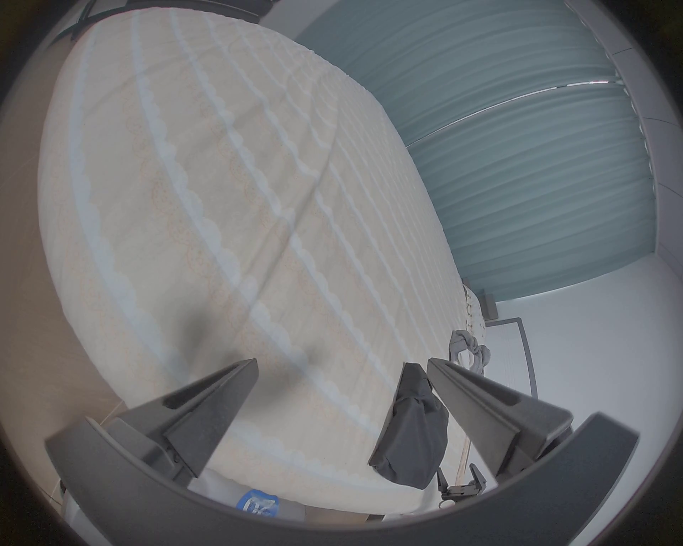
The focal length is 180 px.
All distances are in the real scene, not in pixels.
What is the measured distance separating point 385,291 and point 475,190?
4.929 feet

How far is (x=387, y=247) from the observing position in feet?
1.161

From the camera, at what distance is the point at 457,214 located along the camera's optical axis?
4.475 ft

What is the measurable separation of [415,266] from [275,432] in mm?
448

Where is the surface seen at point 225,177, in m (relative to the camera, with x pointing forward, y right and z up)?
(0.139, -0.104, 0.086)

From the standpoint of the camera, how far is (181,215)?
0.107 m

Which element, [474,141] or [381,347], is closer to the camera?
[381,347]

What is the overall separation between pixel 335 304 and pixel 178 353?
6.28 inches

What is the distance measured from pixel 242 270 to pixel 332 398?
158mm

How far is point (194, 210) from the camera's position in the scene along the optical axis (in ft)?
0.377

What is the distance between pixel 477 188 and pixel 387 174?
1226 millimetres

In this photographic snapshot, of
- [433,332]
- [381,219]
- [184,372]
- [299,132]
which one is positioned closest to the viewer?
[184,372]

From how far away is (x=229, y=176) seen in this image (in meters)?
0.142

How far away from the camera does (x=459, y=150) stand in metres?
1.098

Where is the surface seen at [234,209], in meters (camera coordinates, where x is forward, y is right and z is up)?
(0.143, -0.092, 0.056)

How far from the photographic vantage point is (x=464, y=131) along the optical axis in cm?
99.9

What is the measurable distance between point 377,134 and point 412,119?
1.000 m

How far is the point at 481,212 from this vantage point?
1.250 meters

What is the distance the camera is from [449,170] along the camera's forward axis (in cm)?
121.5

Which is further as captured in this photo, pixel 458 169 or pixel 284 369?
pixel 458 169

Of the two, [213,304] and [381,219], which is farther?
[381,219]

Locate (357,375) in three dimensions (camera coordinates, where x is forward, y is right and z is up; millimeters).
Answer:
(212, 20, -128)

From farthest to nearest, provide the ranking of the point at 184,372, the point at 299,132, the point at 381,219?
the point at 381,219 > the point at 299,132 > the point at 184,372
